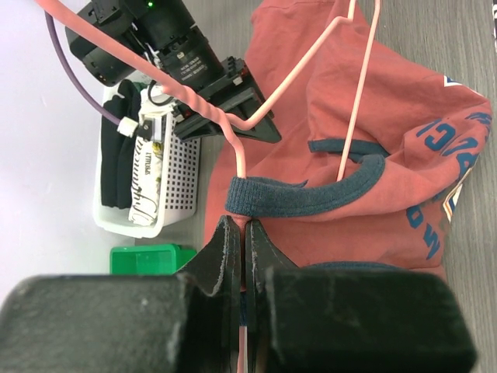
Should the operator aim the camera further right or left to push the red cloth @ (x=427, y=118) out of the frame sooner? left
If this image were projected onto a see-through screen, is the red cloth @ (x=427, y=118) on the right or left for viewers behind the screen? left
